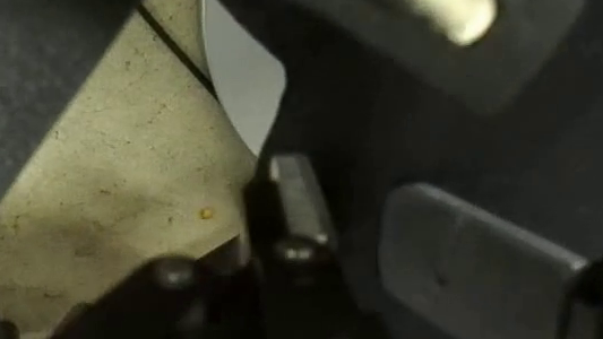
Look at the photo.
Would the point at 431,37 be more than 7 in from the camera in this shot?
no

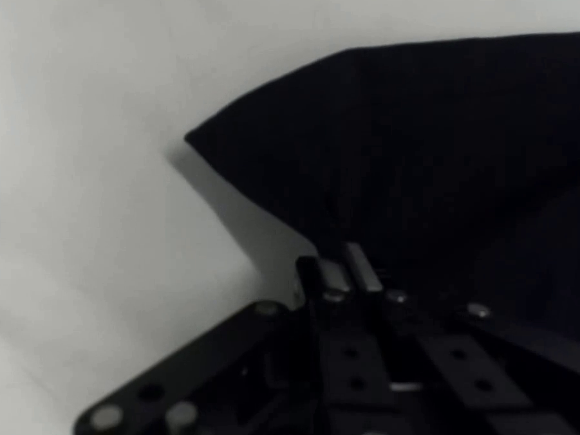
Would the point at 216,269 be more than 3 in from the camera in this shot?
yes

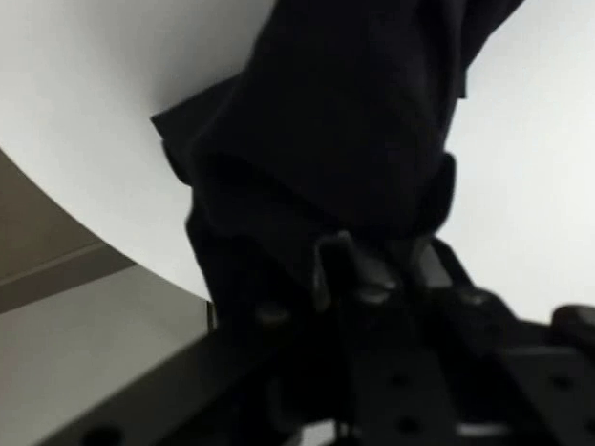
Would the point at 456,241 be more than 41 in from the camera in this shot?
no

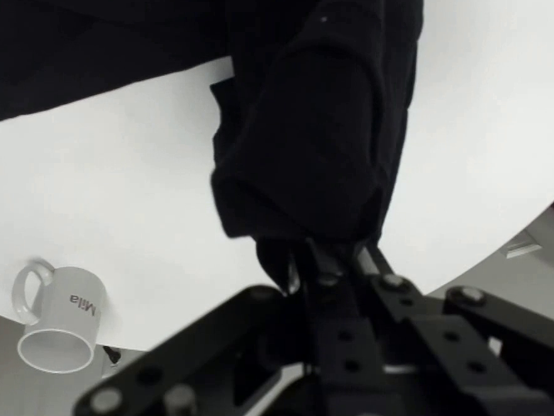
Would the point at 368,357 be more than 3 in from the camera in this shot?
yes

